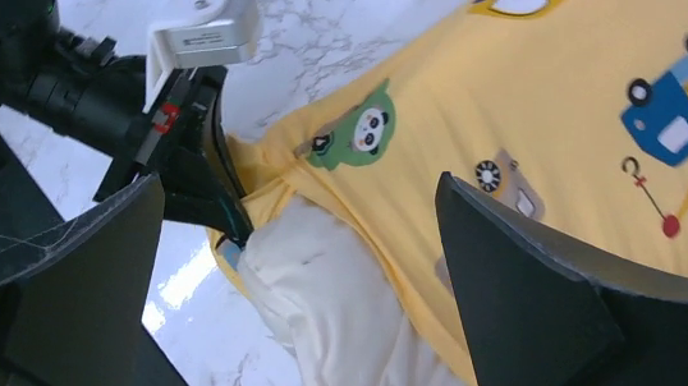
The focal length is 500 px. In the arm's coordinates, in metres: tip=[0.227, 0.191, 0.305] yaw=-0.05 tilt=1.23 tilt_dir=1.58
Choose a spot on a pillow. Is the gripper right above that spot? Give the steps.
Pillow: pixel (334, 326)
Going straight down, the gripper lands at: (343, 249)
Gap right in the image ≈ -0.004 m
Gap up in the image ≈ -0.041 m
Image right, in the arm's axes = (cos(yaw), sin(yaw)) = (cos(-0.05), sin(-0.05)) = (0.999, -0.050)
Image up, in the arm's axes = (-sin(yaw), cos(yaw)) = (0.050, 0.999)
Move = gap right · image right + gap up · image up = -0.004 · (0.999, -0.050) + (-0.041) · (0.050, 0.999) = (-0.006, -0.041) m
New position = tip + move = (0.227, 0.191) + (-0.006, -0.041) = (0.221, 0.150) m
Length of the move = √((-0.006)² + (-0.041)²) = 0.041 m
Lined up (within 0.02 m)? 0.041 ≥ 0.02, so no
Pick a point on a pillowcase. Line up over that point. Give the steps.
Pillowcase: pixel (513, 108)
Going straight down, the gripper lands at: (343, 249)
Gap right in the image ≈ 0.112 m
Gap up in the image ≈ 0.088 m
Image right, in the arm's axes = (cos(yaw), sin(yaw)) = (cos(-0.05), sin(-0.05)) = (0.999, -0.050)
Image up, in the arm's axes = (-sin(yaw), cos(yaw)) = (0.050, 0.999)
Move = gap right · image right + gap up · image up = 0.112 · (0.999, -0.050) + 0.088 · (0.050, 0.999) = (0.116, 0.082) m
New position = tip + move = (0.227, 0.191) + (0.116, 0.082) = (0.343, 0.273) m
Length of the move = √(0.116² + 0.082²) = 0.142 m
Already lined up (within 0.02 m)? 0.142 ≥ 0.02, so no
